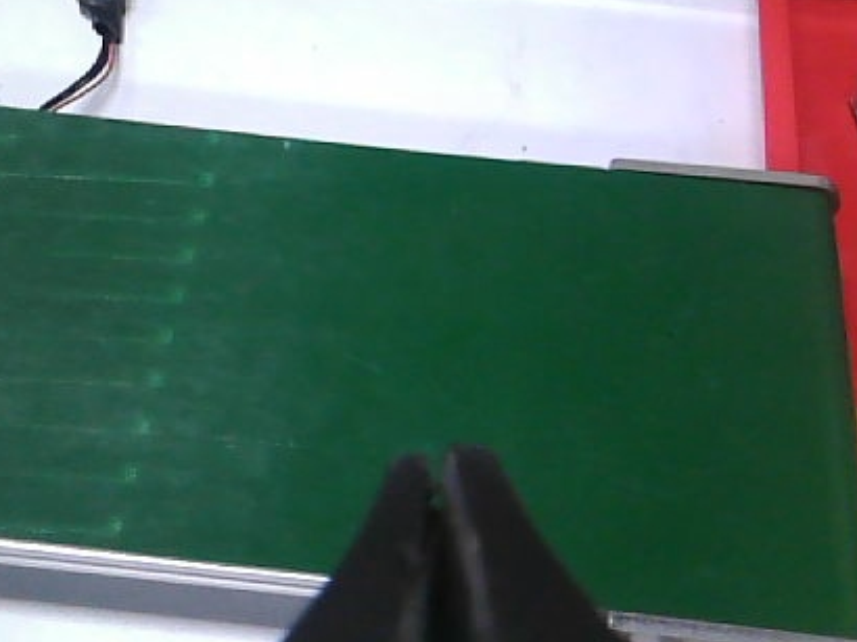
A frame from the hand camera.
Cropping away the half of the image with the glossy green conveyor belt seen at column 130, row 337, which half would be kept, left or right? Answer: right
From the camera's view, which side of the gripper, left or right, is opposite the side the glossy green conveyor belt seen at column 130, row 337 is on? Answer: right
